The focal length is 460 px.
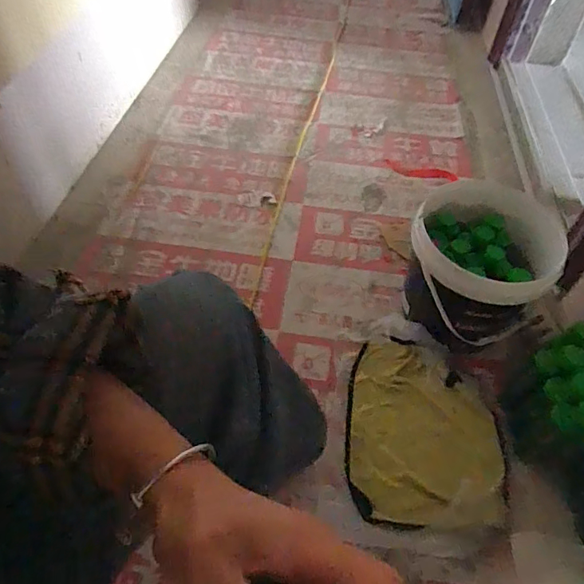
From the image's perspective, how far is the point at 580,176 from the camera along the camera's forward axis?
129.7 cm

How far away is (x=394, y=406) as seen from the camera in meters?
0.905

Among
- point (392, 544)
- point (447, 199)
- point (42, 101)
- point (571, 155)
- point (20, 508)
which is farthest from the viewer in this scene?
point (571, 155)

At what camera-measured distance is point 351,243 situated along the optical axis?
1173 millimetres

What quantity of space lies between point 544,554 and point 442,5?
2409 mm

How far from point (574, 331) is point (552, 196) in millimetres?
615

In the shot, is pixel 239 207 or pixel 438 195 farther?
pixel 239 207

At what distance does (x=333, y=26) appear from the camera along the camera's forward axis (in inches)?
80.17

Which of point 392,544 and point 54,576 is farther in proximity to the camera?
point 392,544

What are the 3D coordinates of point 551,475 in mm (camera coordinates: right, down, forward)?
(435, 302, 785)

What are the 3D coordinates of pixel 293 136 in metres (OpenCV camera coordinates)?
(0.009, -0.510, 1.466)

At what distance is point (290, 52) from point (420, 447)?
168.3 centimetres

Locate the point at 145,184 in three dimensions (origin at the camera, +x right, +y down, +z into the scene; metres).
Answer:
(-0.424, -0.318, 1.339)

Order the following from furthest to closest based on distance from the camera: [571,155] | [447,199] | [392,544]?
[571,155] → [447,199] → [392,544]

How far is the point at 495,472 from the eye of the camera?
0.826m

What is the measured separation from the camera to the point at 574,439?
765mm

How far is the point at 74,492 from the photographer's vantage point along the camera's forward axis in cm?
32.3

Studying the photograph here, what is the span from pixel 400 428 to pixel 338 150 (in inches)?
34.74

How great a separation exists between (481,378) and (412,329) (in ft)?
0.529

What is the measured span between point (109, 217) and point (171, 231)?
0.670 feet

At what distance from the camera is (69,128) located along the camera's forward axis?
1.276 meters

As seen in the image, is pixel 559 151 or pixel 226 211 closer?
pixel 226 211

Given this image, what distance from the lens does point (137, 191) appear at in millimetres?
1326
